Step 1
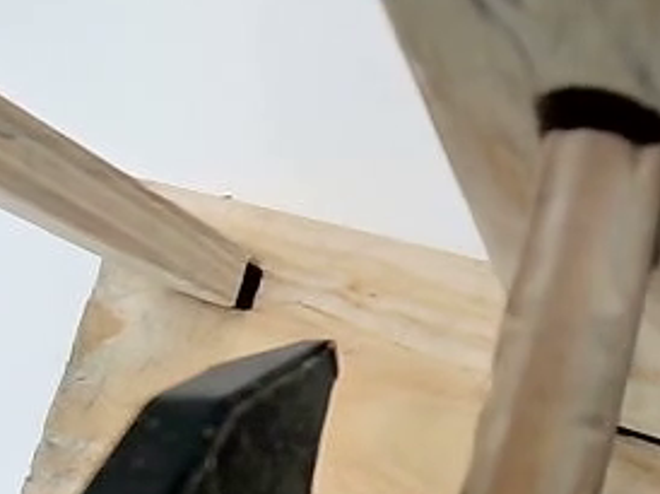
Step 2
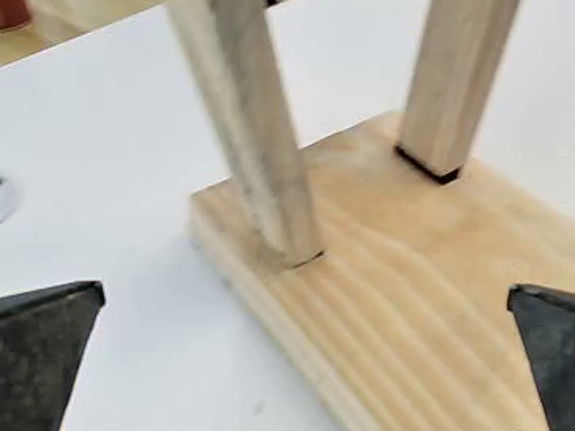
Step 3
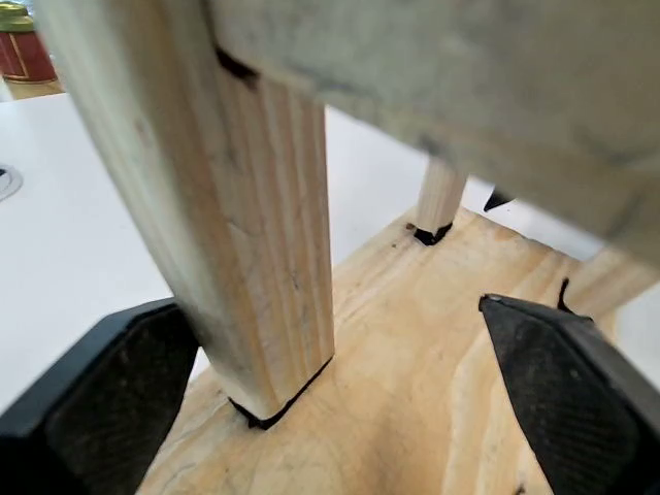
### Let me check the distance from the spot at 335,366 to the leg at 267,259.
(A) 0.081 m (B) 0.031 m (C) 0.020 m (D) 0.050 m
A

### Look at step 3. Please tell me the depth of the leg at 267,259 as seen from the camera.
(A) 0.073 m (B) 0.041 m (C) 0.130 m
A

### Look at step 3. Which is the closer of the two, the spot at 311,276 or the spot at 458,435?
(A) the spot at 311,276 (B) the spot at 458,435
A

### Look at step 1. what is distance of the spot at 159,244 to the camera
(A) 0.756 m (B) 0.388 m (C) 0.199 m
C

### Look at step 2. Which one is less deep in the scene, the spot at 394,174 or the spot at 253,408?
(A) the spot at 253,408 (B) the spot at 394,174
A

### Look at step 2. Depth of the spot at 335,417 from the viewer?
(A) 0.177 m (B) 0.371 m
A

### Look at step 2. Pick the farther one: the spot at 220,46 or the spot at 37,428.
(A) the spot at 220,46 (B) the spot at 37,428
A

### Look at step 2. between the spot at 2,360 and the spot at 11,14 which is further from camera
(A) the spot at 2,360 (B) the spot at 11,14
B

